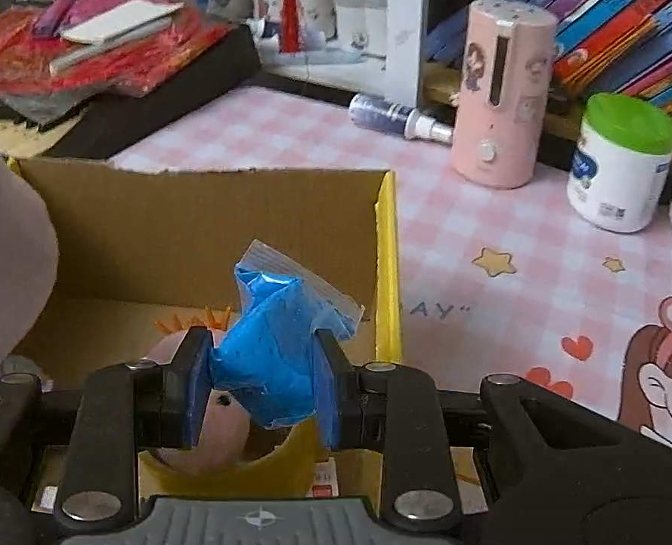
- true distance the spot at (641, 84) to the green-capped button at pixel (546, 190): Not in frame
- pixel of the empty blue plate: Not found
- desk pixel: (542, 281)
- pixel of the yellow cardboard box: (383, 250)
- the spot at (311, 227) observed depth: 327 mm
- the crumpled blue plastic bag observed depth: 136 mm
